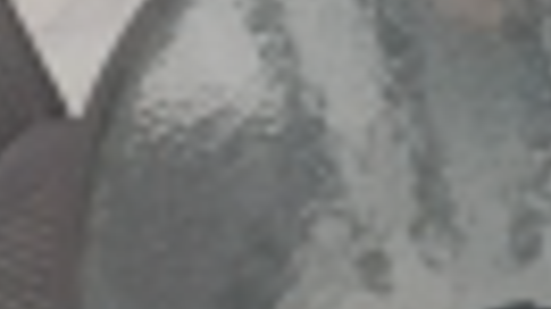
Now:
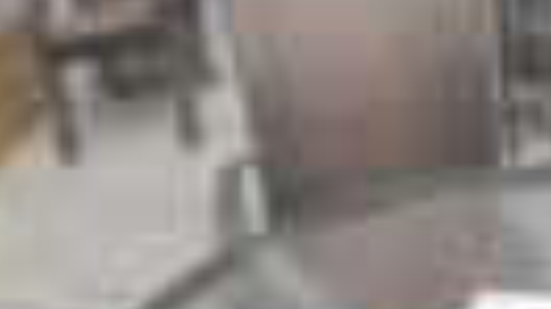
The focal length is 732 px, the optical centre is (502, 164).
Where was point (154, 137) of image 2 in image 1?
out of view
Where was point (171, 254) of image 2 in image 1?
out of view
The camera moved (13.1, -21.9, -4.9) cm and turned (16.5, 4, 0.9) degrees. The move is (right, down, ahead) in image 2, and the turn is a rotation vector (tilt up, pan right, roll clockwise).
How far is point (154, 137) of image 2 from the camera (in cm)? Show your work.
Same point in image 1: out of view, so can't triangulate
Depth ≈ 260.7 cm
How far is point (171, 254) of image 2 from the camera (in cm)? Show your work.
Same point in image 1: out of view, so can't triangulate
Depth ≈ 196.0 cm
